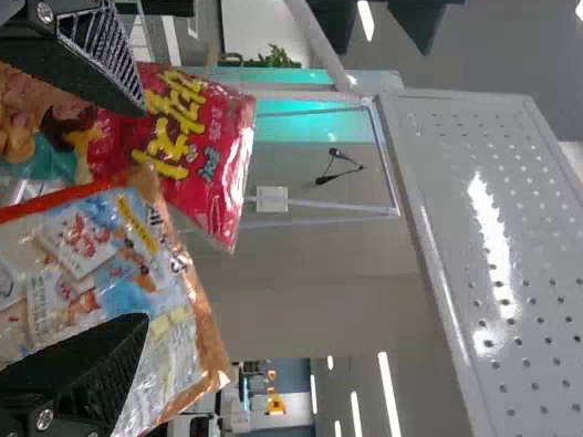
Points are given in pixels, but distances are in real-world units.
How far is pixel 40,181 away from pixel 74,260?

12.4 cm.

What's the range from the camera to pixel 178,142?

33.2 cm.

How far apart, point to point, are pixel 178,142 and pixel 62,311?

14.9 cm.

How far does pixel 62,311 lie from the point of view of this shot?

23.5 cm.

